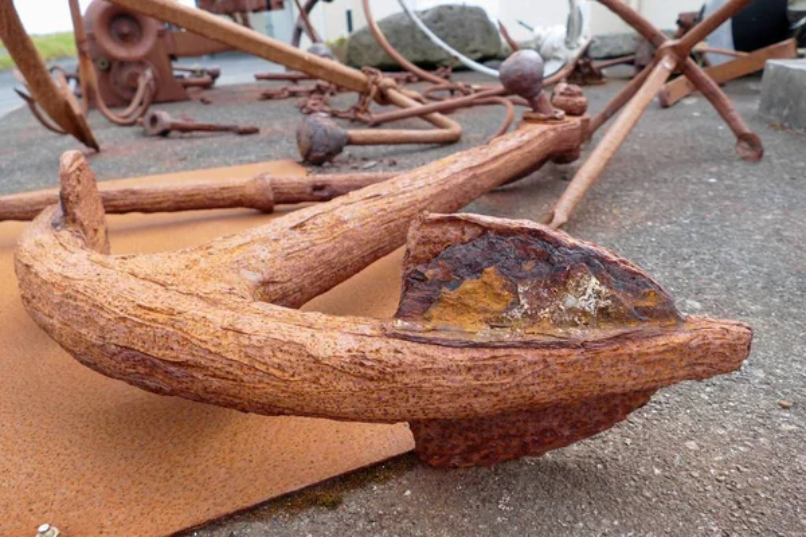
The range from the camera to the rusty anchor at (423, 364) is 1.8 m.
From where the picture was taken, the rusty bolt at (187, 126) is about 4.7 m away.
